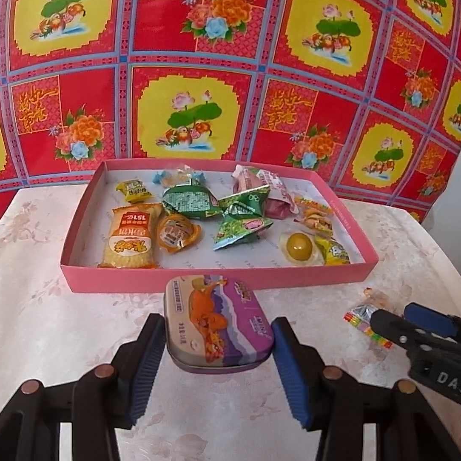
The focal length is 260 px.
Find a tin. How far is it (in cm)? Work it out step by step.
Position in the image: (216, 321)
Endpoints: (166, 328), (267, 319)
Span in the image = sqrt((267 - 166)**2 + (328 - 319)**2) = 101 px
Real span ~ 4.6 cm
Distance from the camera = focal length * real span / span in the image = 260 * 4.6 / 101 = 11.8 cm
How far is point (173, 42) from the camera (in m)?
0.197
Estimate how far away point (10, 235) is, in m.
0.213
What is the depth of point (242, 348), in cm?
10.4
